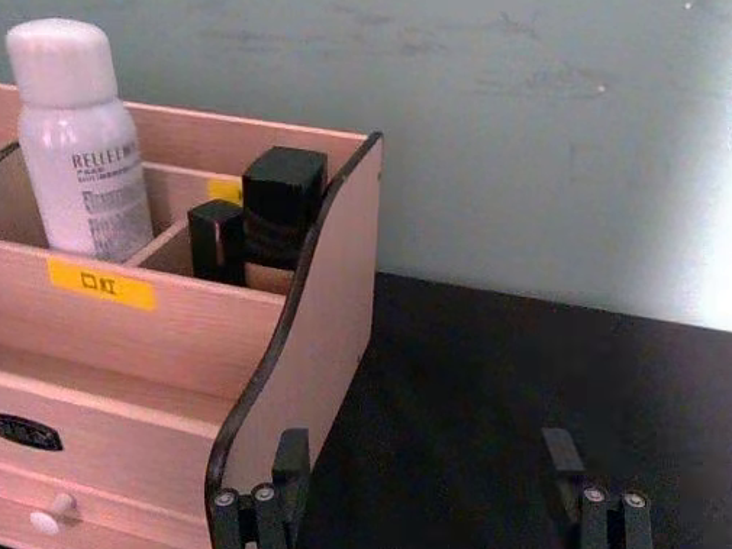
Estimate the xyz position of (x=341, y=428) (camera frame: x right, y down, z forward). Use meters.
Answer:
(-0.013, 0.082, 0.306)

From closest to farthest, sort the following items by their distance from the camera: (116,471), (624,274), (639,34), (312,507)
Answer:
(116,471) → (312,507) → (639,34) → (624,274)

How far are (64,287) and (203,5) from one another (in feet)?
0.758

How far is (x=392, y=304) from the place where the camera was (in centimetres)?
40.5

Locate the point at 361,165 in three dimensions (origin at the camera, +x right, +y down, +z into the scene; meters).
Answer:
(-0.002, -0.051, 0.269)

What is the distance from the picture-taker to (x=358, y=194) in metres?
0.274

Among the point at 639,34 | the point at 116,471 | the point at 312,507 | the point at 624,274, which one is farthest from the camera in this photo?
the point at 624,274

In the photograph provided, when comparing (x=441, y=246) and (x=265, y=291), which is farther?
(x=441, y=246)

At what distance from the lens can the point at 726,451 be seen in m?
0.302

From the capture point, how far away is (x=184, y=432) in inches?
7.45

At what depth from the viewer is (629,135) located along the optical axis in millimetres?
358

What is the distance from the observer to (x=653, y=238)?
38.8 cm

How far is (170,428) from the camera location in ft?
0.623

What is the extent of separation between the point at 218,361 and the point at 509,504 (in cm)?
15.2

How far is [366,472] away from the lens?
28.2 cm

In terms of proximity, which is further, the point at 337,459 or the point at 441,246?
the point at 441,246

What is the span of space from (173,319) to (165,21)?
0.838 feet

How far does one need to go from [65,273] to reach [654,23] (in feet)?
1.114

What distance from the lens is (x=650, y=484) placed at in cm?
28.2

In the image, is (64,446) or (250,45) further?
(250,45)

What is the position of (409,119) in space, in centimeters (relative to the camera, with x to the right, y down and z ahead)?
(3.0, -10.7, 39.0)

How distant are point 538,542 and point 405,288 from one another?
208 mm

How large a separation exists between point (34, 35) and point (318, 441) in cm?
20.9
